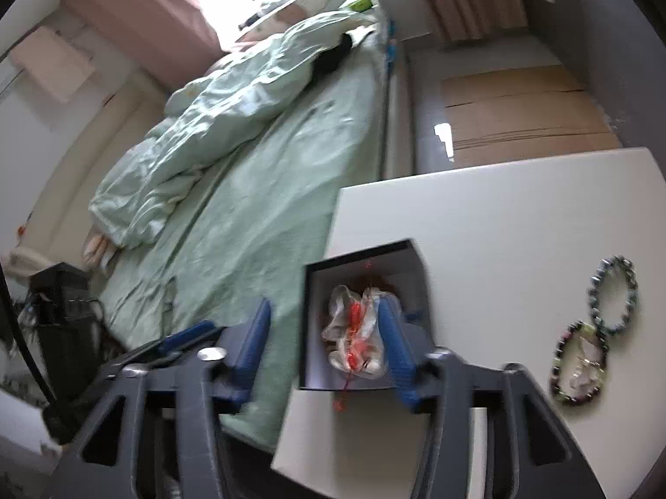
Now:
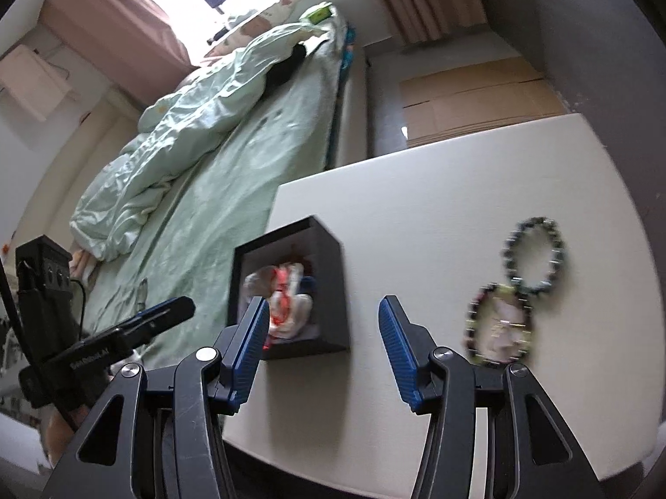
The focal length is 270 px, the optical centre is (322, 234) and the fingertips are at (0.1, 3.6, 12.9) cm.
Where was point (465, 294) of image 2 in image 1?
[551, 331]
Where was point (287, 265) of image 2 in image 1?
[371, 293]
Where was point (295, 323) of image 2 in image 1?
[381, 365]
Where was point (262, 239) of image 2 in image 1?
[342, 258]
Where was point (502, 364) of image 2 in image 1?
[578, 400]
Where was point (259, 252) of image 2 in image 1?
[332, 271]
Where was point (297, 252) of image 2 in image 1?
[375, 272]
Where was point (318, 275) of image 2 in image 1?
[412, 309]
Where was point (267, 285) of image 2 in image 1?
[347, 314]
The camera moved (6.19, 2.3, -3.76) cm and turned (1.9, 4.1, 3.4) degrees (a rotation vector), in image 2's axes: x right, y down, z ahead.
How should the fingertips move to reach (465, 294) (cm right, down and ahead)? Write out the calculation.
Match in image 1: (551, 331)
Lens distortion: too large to triangulate
Depth by eye: about 18.9 cm
Right of the camera: about 11.4 cm
Down from the camera: about 4.7 cm
From the fingertips = (right, down, depth) - fingertips = (11.4, 4.7, 18.9) - (0.1, 3.6, 12.9) = (11.3, 1.1, 6.0) cm
Would closing now pinch that exact spot? no
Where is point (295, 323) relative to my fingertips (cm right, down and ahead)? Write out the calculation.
Match in image 1: (381, 365)
Lens distortion: too large to triangulate
Depth by eye: about 21.1 cm
Right of the camera: about -2.1 cm
Down from the camera: about 7.2 cm
From the fingertips = (right, down, depth) - fingertips = (-2.1, 7.2, 21.1) - (0.1, 3.6, 12.9) = (-2.2, 3.6, 8.2) cm
Would closing now pinch that exact spot? no
